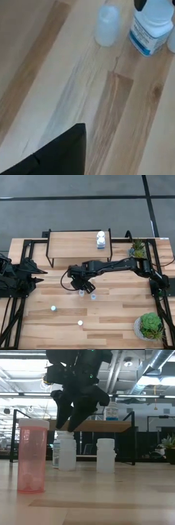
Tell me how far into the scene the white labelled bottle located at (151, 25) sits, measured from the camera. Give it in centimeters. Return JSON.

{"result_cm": 31.1}

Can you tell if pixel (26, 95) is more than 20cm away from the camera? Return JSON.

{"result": true}

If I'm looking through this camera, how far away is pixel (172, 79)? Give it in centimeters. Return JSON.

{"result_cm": 35.6}

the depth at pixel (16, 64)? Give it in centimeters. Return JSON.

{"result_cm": 36.4}

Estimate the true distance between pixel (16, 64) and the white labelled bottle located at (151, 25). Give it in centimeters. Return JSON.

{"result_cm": 19.5}

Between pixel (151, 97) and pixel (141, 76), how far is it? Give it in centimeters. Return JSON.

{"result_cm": 3.4}

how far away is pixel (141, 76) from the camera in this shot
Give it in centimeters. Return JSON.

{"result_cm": 35.8}

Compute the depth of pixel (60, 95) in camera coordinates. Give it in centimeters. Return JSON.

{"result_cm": 34.7}

